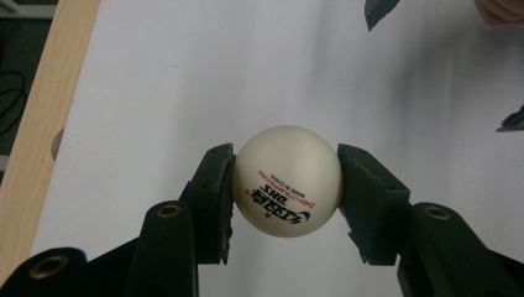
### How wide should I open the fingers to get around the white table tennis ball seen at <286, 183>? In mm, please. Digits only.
34

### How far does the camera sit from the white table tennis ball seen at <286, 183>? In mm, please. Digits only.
75

